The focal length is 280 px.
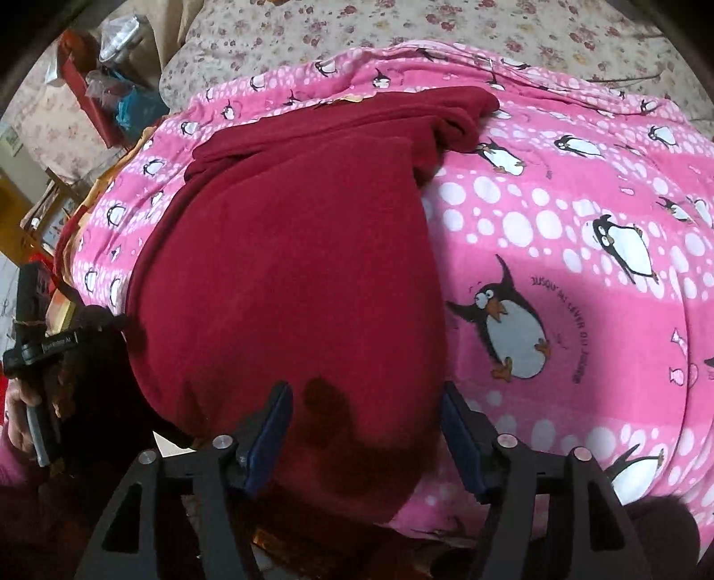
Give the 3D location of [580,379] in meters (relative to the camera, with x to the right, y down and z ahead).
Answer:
(0.104, 0.030, 0.096)

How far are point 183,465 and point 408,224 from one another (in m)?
0.14

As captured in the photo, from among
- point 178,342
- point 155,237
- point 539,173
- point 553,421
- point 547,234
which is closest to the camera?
point 553,421

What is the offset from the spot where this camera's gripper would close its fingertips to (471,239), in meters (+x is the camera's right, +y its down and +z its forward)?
(0.061, -0.079, 0.010)

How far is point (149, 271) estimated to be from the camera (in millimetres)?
240

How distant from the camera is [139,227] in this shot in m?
0.33

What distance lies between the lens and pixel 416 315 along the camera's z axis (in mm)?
118

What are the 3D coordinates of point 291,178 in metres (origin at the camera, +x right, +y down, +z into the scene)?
(-0.046, -0.095, 0.167)

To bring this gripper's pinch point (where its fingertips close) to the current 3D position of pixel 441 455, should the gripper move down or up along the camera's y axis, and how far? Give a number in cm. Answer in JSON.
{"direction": "down", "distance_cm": 2.7}

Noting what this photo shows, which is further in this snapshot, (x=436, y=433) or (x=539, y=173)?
(x=539, y=173)

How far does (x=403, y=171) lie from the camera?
0.14 meters

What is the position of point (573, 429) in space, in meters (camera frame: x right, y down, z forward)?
(0.099, 0.052, 0.091)

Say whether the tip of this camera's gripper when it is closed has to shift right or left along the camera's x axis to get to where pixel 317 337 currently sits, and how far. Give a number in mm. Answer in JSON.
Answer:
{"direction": "left", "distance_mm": 21}

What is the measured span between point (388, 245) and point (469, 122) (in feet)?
0.45

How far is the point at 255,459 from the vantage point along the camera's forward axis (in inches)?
2.72

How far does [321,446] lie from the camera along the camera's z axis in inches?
4.73

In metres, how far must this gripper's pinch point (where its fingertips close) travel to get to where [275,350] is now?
0.05

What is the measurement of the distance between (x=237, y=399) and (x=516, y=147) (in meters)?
0.28

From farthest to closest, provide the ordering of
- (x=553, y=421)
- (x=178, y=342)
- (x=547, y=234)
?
(x=178, y=342), (x=547, y=234), (x=553, y=421)

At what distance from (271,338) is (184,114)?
2.415 ft

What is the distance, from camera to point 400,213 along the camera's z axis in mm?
131

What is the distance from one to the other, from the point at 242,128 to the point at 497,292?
1.273 feet

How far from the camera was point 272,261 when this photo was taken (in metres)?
0.16

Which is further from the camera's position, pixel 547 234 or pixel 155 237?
pixel 155 237

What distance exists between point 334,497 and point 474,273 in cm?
13.5

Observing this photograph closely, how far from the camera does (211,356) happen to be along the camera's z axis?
0.527 ft
